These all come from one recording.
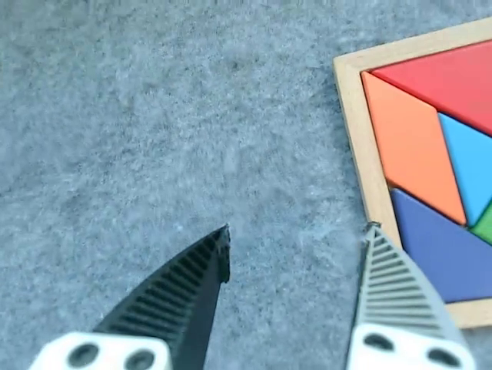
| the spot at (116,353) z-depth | 2.9 in. |
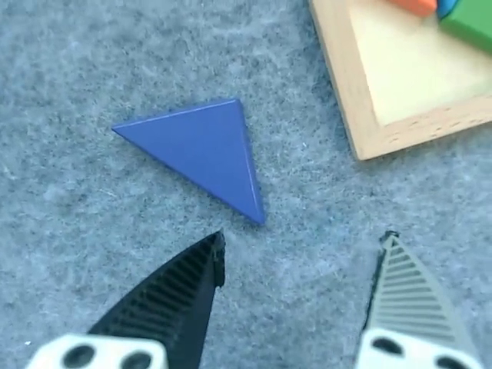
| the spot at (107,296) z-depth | 5.7 in. |
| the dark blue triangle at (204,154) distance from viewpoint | 4.7 in. |
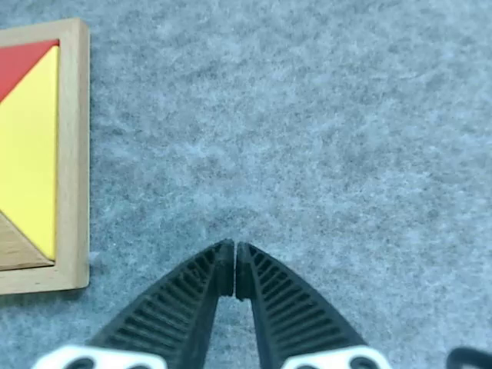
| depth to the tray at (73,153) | 5.6 in. |
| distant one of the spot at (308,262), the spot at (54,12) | The spot at (54,12). |
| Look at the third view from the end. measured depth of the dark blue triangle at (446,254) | 5.2 in. |
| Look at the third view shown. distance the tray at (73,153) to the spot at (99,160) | 0.4 in. |
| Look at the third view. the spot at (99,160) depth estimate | 5.9 in. |
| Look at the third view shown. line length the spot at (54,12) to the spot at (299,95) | 5.0 in. |
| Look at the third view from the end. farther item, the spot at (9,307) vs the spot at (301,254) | The spot at (9,307). |
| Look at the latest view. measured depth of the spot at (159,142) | 5.9 in. |
